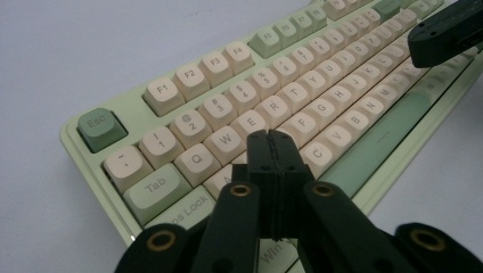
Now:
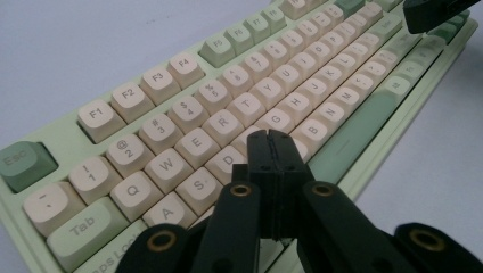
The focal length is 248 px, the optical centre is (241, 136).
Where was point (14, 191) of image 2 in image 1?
[91, 151]
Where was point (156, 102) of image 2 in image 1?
[212, 85]
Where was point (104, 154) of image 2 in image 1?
[168, 125]
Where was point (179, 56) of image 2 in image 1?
[234, 44]
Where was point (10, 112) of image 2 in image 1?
[71, 86]
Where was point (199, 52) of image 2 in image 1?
[249, 43]
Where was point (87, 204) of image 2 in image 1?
[155, 167]
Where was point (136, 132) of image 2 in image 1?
[197, 108]
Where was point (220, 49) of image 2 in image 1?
[269, 41]
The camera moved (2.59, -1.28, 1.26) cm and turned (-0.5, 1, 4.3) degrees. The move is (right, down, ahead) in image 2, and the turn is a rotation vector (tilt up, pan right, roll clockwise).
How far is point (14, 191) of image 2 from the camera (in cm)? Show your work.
Same point in image 1: (91, 151)
Lens distortion: small
With the camera's turn undone = (91, 151) rotated by (0.5, -1, -4.3) degrees = (87, 160)
Shift in x = 87 - 14 = 73 px
Pixels from centre = 87 - 241 = -154 px
Depth = (focal length * move right - pixels from centre * move ahead) / shift = (248 * 2.59 - (-154) * 1.26) / 73 = (642.32 - (-194.04)) / 73 = 836.36 / 73 = 11.5 cm
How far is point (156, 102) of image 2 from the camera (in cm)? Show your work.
Same point in image 1: (212, 85)
Lens distortion: small
With the camera's turn undone = (212, 85) rotated by (0.5, -1, -4.3) degrees = (204, 85)
Shift in x = 204 - 156 = 48 px
Pixels from centre = 204 - 241 = -37 px
Depth = (focal length * move right - pixels from centre * move ahead) / shift = (248 * 2.59 - (-37) * 1.26) / 48 = (642.32 - (-46.62)) / 48 = 688.94 / 48 = 14.4 cm
